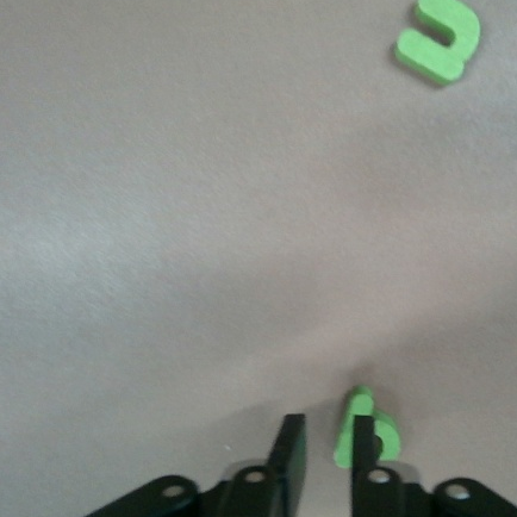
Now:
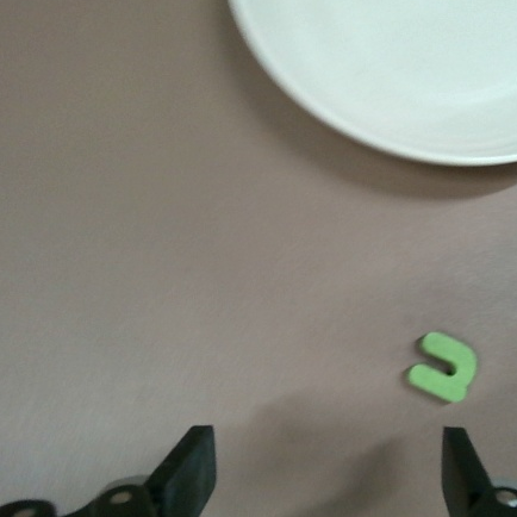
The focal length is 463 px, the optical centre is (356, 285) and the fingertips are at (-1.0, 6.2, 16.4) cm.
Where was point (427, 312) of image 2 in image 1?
out of view
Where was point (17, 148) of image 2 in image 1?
out of view
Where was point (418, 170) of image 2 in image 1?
out of view
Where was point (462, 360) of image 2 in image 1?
[461, 27]
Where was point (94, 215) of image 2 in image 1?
out of view
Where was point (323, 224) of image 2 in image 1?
out of view
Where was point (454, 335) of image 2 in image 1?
out of view
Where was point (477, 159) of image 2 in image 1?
out of view
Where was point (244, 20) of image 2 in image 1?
out of view
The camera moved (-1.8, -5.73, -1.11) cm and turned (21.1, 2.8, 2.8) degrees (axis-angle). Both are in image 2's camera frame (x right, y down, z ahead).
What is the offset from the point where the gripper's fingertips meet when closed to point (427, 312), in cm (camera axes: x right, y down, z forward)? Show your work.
Match in image 1: out of view, so can't triangulate
Depth ≈ 19.6 cm
Right of the camera = (x - centre x) · depth / focal length = (427 - 356) · 19.6 / 463 = 3.0 cm
Down from the camera = (y - centre y) · depth / focal length = (312 - 285) · 19.6 / 463 = 1.1 cm
From the fingertips = (right, down, depth) - fingertips = (3.0, 1.1, 19.6) - (-1.0, 6.2, 16.4) = (4.0, -5.1, 3.2) cm
Between the fingers? no
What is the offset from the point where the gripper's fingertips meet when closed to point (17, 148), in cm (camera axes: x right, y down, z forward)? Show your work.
Match in image 1: out of view, so can't triangulate
Depth ≈ 20.0 cm
Right of the camera ≈ -14.8 cm
Down from the camera ≈ -6.0 cm
From the fingertips = (right, down, depth) - fingertips = (-14.8, -6.0, 20.0) - (-1.0, 6.2, 16.4) = (-13.8, -12.2, 3.6) cm
Between the fingers? no
